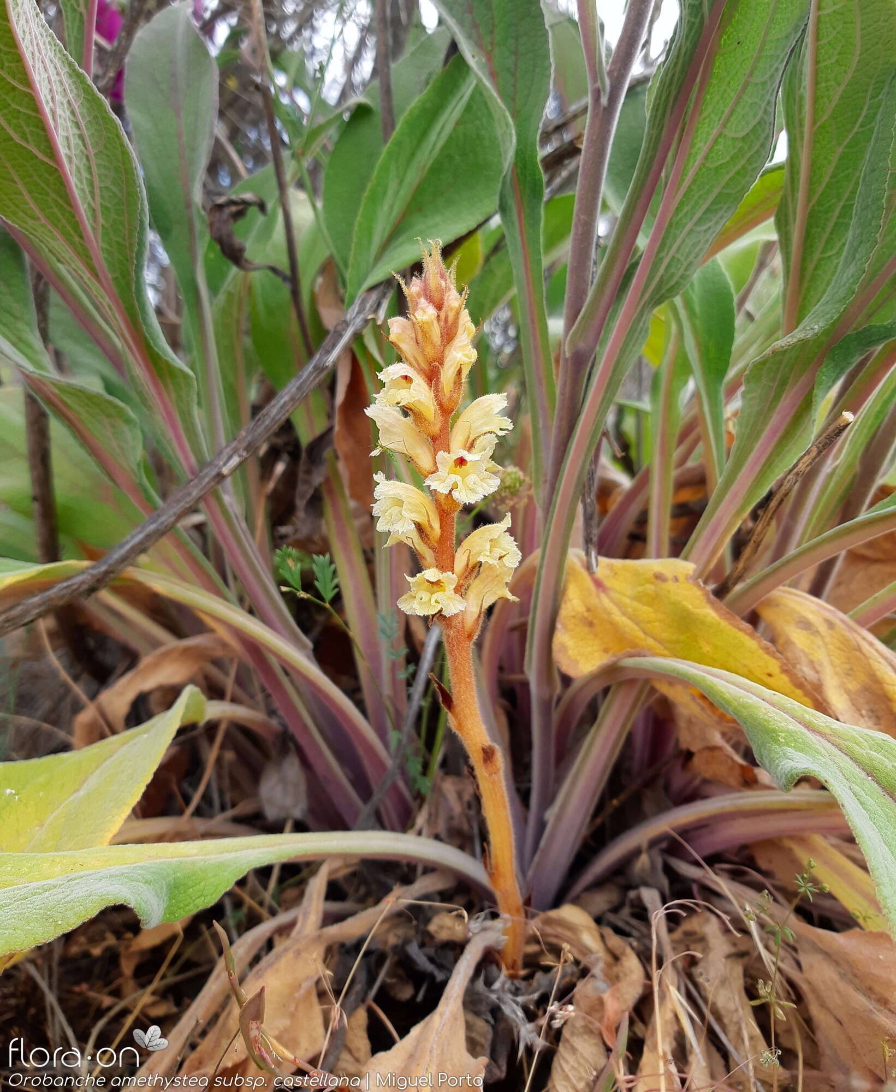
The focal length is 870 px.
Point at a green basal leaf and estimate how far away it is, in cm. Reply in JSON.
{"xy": [369, 140], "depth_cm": 32.4}
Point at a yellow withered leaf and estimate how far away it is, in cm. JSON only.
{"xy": [659, 624], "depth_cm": 25.0}
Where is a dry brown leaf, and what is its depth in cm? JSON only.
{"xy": [281, 996], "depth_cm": 23.8}
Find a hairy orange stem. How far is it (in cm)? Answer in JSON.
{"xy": [481, 737], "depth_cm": 20.7}
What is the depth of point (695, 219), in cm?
22.6
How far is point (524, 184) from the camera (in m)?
0.259
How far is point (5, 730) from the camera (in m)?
0.316
